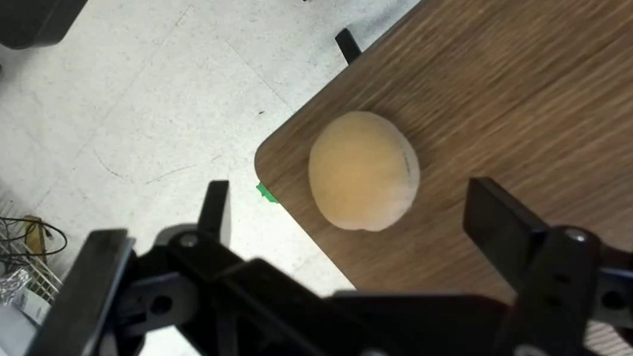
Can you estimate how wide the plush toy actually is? 4.7 cm.
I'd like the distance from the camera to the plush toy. 17.8 cm.
